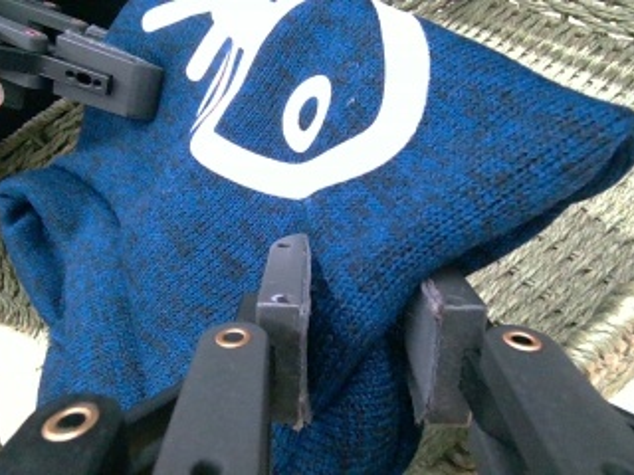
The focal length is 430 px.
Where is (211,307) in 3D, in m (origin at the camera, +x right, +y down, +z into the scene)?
(-0.029, 0.019, 0.116)

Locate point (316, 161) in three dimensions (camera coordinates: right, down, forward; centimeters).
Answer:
(0.0, -1.9, 11.0)

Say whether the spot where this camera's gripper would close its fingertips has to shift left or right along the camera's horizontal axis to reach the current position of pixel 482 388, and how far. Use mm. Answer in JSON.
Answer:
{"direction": "right", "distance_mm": 19}

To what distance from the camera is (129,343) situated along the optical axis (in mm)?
130

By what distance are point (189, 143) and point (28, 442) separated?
13.2 centimetres

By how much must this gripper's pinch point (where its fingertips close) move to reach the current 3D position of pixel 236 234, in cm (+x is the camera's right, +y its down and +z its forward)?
(-3.0, -0.7, 1.0)

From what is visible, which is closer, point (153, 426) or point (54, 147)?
point (153, 426)

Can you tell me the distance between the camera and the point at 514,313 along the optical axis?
8.28 inches

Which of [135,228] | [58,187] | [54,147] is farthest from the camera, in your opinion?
[54,147]

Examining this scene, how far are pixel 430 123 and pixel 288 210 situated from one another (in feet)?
0.142

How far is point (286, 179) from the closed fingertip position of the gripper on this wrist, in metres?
0.028

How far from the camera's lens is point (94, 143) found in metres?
0.206

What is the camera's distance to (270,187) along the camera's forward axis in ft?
0.406

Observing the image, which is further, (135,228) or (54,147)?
(54,147)

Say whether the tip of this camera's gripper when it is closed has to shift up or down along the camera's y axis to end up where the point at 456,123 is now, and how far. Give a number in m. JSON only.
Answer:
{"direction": "up", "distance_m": 0.028}

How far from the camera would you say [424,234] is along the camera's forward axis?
3.16 inches

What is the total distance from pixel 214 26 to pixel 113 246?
0.096 meters

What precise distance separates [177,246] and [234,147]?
38 millimetres

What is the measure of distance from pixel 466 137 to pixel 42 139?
0.249 m

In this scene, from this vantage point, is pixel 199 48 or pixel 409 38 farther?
pixel 199 48

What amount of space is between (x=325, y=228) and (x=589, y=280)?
17.3cm

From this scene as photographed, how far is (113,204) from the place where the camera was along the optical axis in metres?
0.185

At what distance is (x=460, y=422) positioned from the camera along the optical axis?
0.075 meters

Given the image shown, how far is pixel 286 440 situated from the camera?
87 millimetres

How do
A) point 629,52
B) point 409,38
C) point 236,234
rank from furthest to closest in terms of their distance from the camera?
point 629,52 > point 236,234 > point 409,38

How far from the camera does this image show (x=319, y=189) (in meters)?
0.103

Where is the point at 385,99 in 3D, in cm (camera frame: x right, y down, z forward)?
(1.5, -3.0, 9.5)
